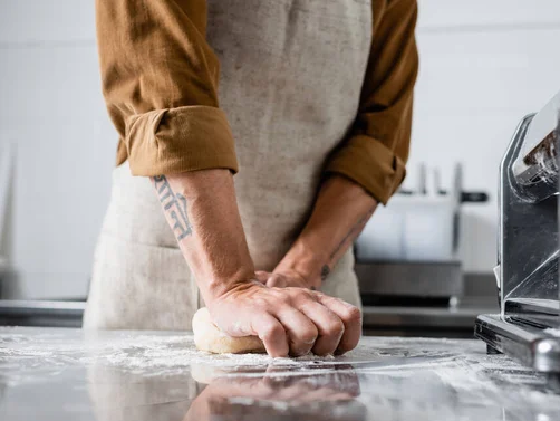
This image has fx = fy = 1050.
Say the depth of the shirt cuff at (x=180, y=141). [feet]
4.1 ft
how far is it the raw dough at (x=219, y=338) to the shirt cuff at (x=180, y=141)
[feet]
0.8 ft
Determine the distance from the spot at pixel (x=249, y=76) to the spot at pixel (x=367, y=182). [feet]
0.8 ft
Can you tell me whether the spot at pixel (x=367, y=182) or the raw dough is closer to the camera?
The raw dough
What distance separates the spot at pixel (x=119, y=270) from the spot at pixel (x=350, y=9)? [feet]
1.7 ft
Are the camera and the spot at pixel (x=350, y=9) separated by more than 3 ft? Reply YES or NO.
YES
